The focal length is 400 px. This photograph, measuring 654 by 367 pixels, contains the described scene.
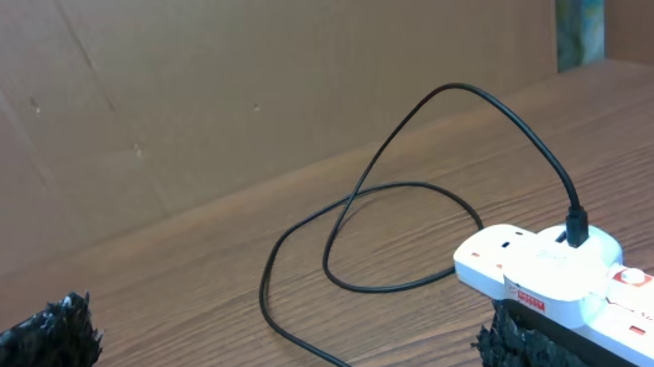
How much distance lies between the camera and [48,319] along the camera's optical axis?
0.249 ft

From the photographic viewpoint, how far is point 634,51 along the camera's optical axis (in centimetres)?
60.0

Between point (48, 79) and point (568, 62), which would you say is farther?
point (568, 62)

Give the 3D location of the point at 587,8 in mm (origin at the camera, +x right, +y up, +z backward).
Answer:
(395, 267, -629)

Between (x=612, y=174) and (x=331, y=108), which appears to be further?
(x=331, y=108)

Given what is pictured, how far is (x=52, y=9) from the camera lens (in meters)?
0.499

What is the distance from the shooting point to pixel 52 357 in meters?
0.076

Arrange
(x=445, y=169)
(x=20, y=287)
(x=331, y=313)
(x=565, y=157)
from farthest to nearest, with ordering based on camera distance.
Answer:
(x=20, y=287), (x=445, y=169), (x=565, y=157), (x=331, y=313)

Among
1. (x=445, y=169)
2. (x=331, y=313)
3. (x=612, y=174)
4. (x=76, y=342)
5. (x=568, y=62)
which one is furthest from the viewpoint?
(x=568, y=62)

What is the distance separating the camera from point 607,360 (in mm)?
69

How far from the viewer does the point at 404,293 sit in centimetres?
34.5

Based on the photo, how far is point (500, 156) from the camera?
1.602ft

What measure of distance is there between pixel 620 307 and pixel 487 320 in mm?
81

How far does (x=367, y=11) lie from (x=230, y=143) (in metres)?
0.280

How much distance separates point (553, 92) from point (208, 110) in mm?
503

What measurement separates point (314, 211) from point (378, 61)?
0.258 m

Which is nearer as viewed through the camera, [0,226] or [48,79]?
[48,79]

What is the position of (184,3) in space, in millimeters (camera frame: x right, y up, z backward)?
(-194, 246, -527)

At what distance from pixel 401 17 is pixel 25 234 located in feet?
2.189

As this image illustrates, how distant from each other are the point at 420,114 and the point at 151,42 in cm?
41.4

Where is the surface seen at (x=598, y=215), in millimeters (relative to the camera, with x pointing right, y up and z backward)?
(231, -27, -358)

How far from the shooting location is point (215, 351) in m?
0.349

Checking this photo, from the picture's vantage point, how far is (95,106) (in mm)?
553
